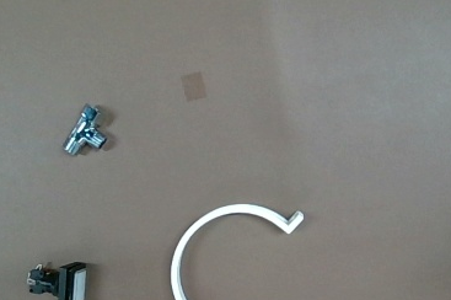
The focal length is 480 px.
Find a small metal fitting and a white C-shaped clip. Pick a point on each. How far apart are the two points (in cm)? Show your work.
Small metal fitting: at (85, 132), depth: about 53.3 cm
White C-shaped clip: at (288, 225), depth: about 55.0 cm
Gap in the image plane: about 25.1 cm
Depth gap = 55.0 - 53.3 = 1.7 cm
Total distance = sqrt(gap in the image plane^2 + depth gap^2) = sqrt(25.1^2 + 1.7^2) = 25.2 cm
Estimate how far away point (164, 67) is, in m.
0.543
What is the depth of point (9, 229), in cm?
55.6
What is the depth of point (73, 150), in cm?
53.6
